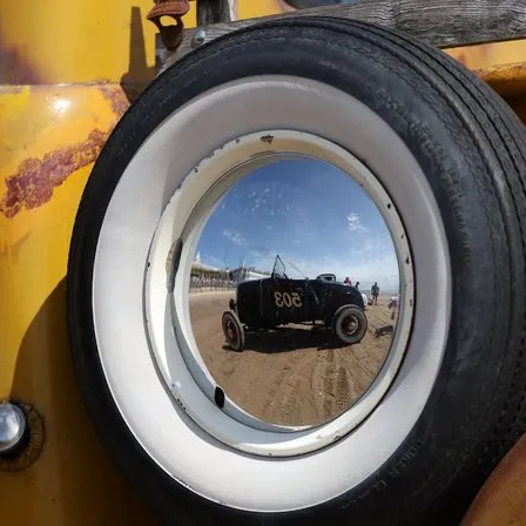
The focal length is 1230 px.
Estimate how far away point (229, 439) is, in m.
1.529
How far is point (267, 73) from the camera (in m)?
1.525
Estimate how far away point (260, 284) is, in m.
1.536
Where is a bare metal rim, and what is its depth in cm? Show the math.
Pixel: (188, 237)
Endpoints: (256, 132), (272, 456)
Span in pixels = sqrt((272 - 256)^2 + (456 - 132)^2) = 324 px
True span ≈ 41.0 cm
Distance from the camera = focal length * true span / span in pixels = 1230 * 41.0 / 324 = 155.6 cm
